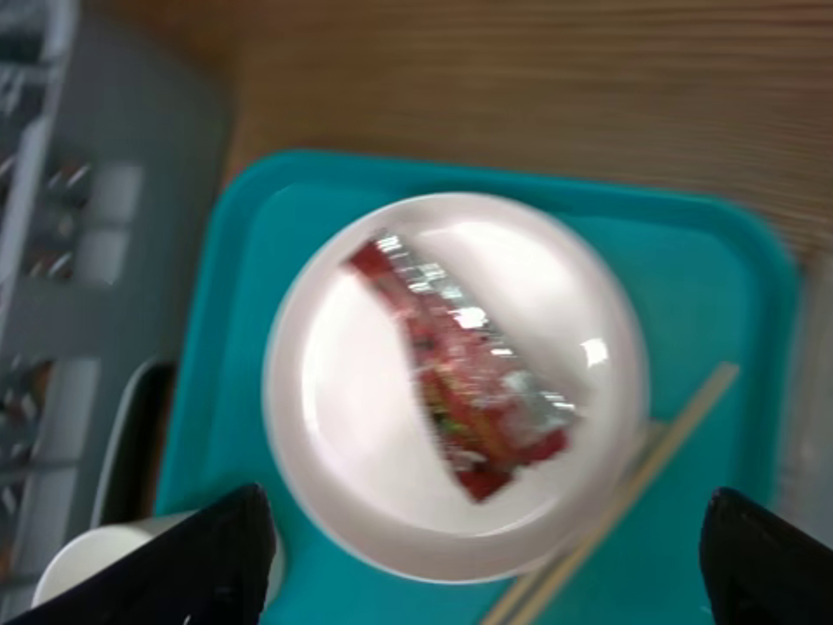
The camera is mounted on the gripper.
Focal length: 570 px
Is the chopstick @ (549, 578) located on the left relative to the gripper in this image?
Answer: No.
What is the remaining forward travel for the fingers to reach the white bowl @ (379, 495)?
Answer: Approximately 6.0 inches.
How far across, left or right, is the white bowl @ (379, 495) from the jaws?
Answer: Left 2.2 inches.
